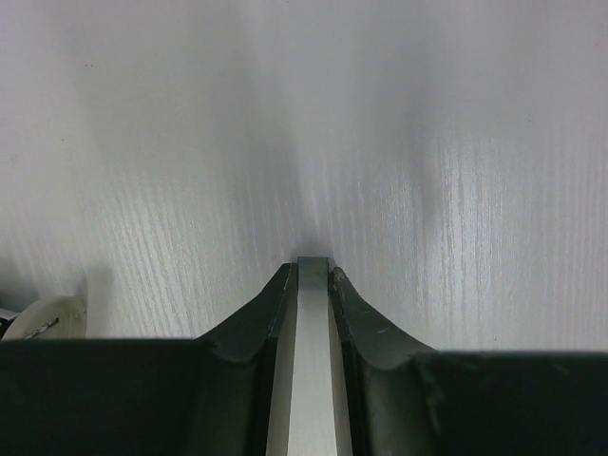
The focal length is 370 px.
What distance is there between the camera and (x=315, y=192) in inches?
5.55

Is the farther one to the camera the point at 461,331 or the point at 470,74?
the point at 461,331

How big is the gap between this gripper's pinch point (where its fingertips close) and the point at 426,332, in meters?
0.054

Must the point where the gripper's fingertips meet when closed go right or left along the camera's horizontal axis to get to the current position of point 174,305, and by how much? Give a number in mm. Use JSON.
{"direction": "left", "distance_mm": 57}

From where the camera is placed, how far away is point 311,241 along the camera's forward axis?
14.6cm

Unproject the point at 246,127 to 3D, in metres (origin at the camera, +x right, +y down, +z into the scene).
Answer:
(-0.023, -0.037, 0.136)

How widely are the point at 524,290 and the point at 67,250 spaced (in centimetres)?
18.6

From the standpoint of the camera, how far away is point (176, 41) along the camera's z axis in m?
0.129

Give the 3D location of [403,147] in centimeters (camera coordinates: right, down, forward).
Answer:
(3.5, -3.0, 13.6)

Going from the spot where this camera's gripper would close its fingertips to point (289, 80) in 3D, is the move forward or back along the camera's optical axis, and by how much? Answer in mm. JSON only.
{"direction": "back", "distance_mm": 18}

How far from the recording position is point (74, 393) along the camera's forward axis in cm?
3.1

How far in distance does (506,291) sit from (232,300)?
112 mm

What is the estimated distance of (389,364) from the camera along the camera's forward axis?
4.0 cm

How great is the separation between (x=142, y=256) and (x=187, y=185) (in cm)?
3.5

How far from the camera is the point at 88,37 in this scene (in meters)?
0.130

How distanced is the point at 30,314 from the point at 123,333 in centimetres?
3.7

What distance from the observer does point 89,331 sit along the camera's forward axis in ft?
0.523

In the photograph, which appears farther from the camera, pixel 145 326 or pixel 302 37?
pixel 145 326

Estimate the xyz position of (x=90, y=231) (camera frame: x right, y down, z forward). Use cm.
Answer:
(-8.8, 0.1, 14.8)

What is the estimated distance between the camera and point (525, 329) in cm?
15.2

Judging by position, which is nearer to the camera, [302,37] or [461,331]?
[302,37]

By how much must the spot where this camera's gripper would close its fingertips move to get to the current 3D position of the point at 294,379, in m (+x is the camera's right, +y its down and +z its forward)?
(-0.007, 0.047, 0.013)

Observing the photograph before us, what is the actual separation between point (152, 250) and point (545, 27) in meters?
0.164

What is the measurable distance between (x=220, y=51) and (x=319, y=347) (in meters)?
0.121

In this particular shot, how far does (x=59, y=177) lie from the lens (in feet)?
0.468
